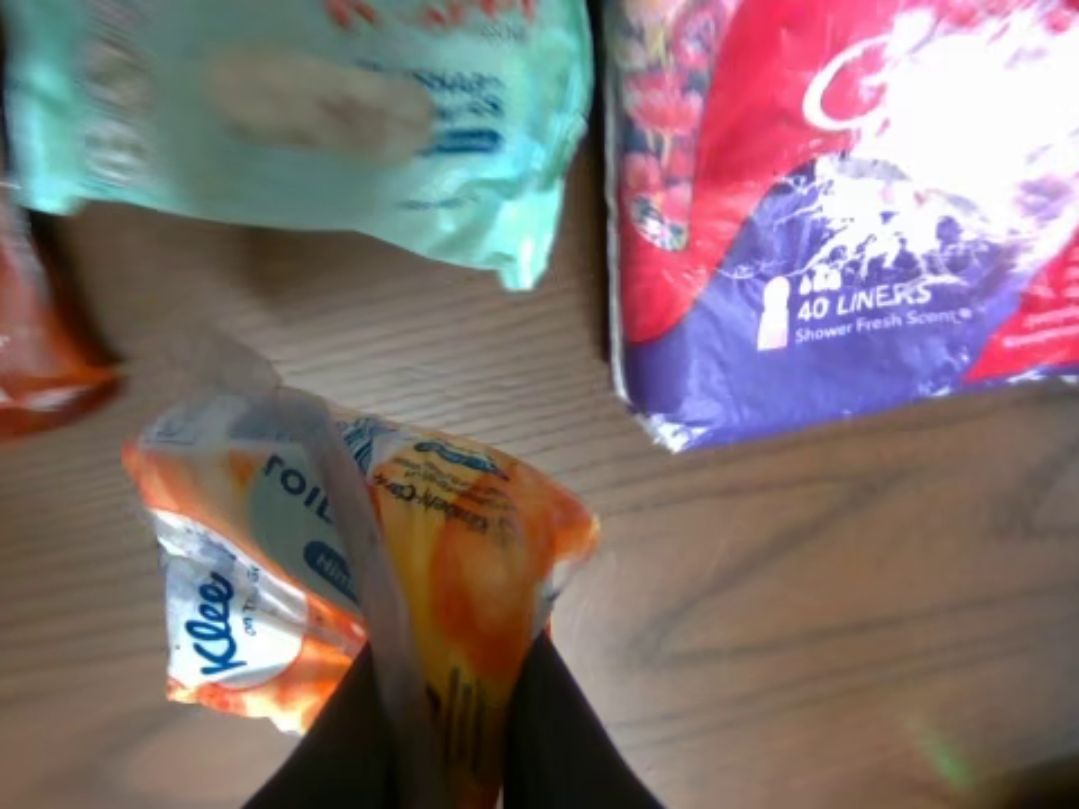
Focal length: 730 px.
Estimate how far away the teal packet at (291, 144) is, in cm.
14.7
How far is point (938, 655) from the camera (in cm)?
27.7
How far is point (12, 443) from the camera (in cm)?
19.5
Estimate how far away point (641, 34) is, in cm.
13.3
